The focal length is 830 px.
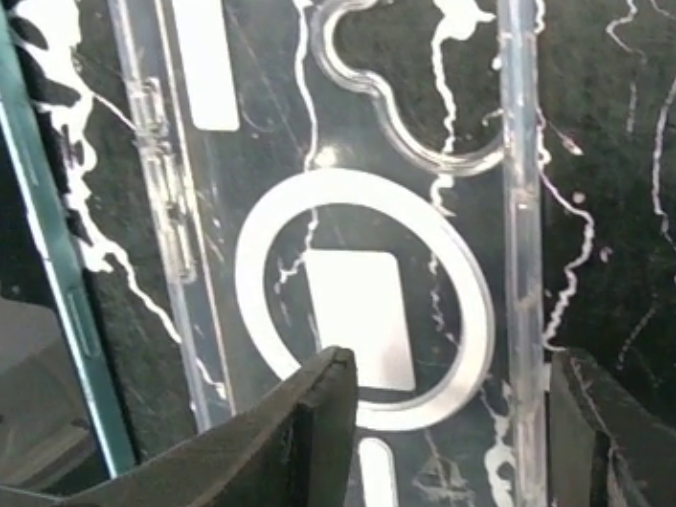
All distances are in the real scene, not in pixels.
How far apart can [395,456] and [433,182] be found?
0.062m

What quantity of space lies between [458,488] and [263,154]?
0.079 m

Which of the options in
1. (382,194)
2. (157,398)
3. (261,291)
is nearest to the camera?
(382,194)

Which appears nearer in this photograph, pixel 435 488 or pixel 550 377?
pixel 550 377

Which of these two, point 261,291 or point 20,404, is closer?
point 261,291

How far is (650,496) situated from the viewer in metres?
0.074

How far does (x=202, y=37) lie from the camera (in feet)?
0.533

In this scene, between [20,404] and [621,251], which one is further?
[20,404]

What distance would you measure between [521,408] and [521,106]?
0.194ft

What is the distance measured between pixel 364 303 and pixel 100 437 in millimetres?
86

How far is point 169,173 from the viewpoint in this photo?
0.178m

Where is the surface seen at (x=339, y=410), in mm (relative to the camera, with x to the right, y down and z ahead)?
(1, 25, 135)

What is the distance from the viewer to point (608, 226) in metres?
0.137

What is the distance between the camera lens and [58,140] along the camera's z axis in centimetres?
19.0

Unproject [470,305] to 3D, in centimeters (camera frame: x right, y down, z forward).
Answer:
(2.5, 1.0, 15.5)

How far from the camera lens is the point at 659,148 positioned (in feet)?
0.419

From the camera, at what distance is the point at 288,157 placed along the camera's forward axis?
163 millimetres

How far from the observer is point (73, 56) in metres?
0.179

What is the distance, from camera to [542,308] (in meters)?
0.148

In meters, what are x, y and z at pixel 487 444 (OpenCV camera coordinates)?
(0.030, 0.039, 0.164)

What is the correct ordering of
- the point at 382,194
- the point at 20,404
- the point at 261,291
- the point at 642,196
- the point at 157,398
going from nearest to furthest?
1. the point at 642,196
2. the point at 382,194
3. the point at 261,291
4. the point at 157,398
5. the point at 20,404

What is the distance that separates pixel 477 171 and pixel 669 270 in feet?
0.123

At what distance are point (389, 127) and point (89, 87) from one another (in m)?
0.067
